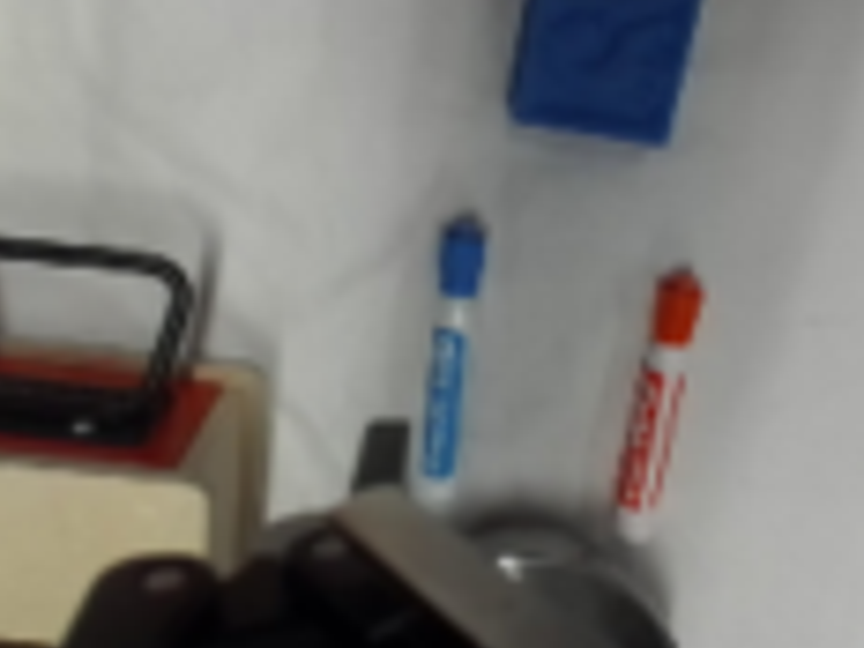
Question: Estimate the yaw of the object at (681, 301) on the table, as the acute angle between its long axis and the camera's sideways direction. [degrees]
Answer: 83°.

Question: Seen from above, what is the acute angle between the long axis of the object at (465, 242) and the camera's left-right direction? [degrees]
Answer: 85°.

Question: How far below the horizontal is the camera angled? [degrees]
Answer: 72°.

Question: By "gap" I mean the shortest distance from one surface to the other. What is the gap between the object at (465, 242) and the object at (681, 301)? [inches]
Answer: 2.7 inches.

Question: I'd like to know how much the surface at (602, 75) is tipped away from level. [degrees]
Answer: 9°.

